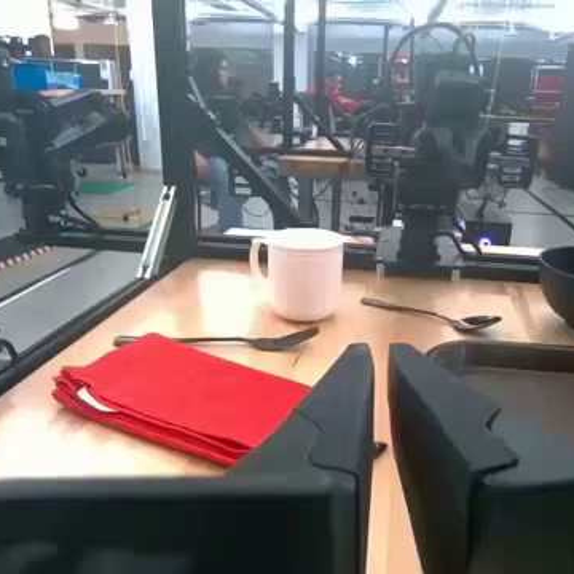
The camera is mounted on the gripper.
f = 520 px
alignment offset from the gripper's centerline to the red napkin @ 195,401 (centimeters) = 12.1 left and 17.0 down
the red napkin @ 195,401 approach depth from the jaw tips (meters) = 0.247
